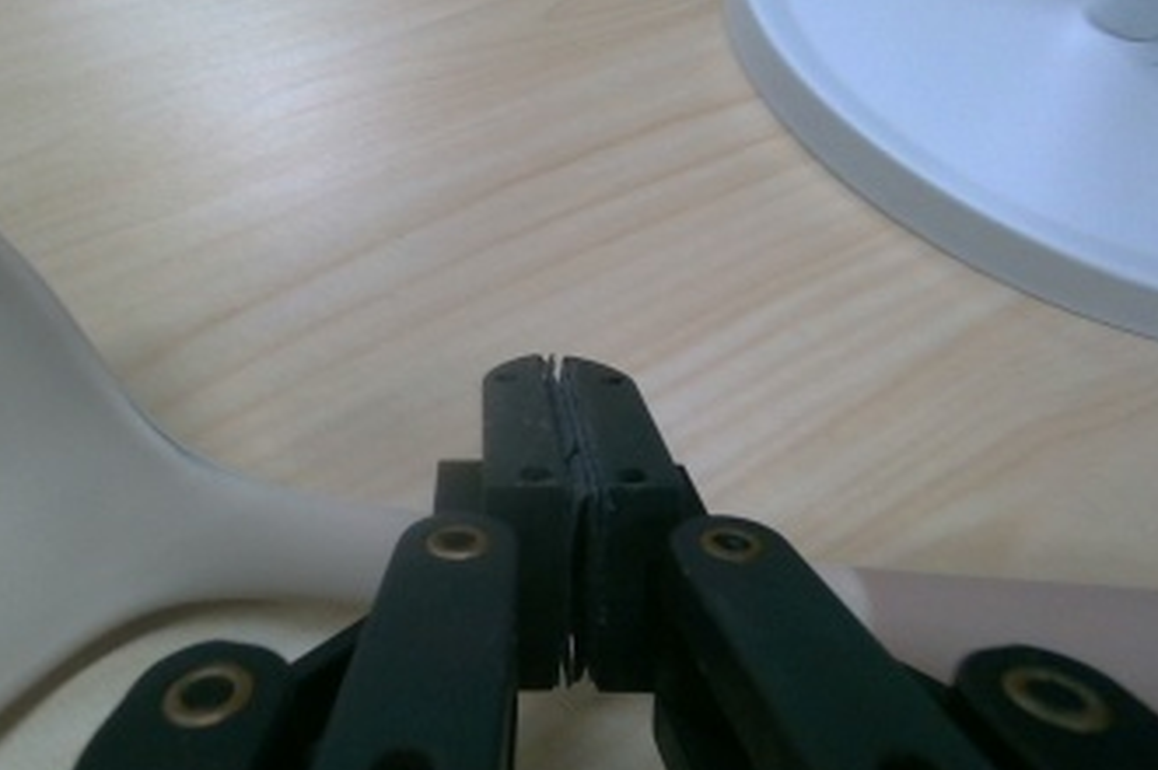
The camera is 116 mm above the tabletop.
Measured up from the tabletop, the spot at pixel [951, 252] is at 0 mm.
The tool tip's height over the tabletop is 19 mm.
